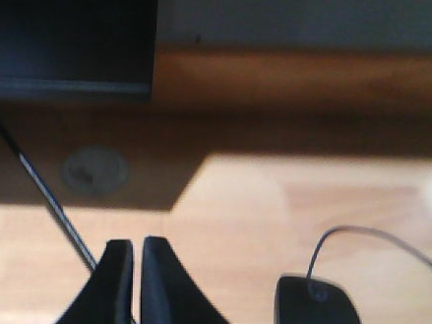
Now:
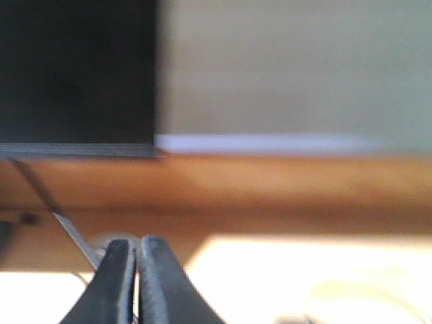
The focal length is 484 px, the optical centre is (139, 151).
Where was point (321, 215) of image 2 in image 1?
[334, 128]
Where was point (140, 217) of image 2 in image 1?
[124, 126]
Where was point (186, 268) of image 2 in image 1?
[178, 200]
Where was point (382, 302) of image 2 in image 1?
[396, 249]
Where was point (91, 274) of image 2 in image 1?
[68, 210]
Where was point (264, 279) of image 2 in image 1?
[267, 218]
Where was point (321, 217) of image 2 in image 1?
[333, 130]
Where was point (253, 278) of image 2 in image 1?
[255, 216]
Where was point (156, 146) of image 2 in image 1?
[156, 83]
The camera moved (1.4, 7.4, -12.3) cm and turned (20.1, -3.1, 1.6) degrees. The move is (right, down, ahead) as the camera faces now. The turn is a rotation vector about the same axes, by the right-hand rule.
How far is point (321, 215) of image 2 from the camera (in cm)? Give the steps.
Match in image 1: (334, 128)
Lens distortion: small
Corrected for the turn = (334, 128) rotated by (-20.1, 3.1, -1.6) degrees = (377, 298)
Disparity in y = 298 − 215 = 83 px
Pixels from centre = 298 − 151 = 147 px
Depth = (focal length × move down − pixels from centre × move ahead) ÷ disparity = (484 × 7.4 − 147 × (-12.3)) ÷ 83 = (3581.6 − (-1808.1)) ÷ 83 = 5389.7 ÷ 83 = 64.9 cm
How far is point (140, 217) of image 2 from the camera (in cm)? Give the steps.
Match in image 1: (124, 126)
Lens distortion: small
Corrected for the turn = (124, 126) rotated by (-20.1, 3.1, -1.6) degrees = (152, 300)
Disparity in y = 300 − 217 = 83 px
Pixels from centre = 300 − 151 = 149 px
Depth = (focal length × move down − pixels from centre × move ahead) ÷ disparity = (484 × 7.4 − 149 × (-12.3)) ÷ 83 = (3581.6 − (-1832.7)) ÷ 83 = 5414.3 ÷ 83 = 65.2 cm
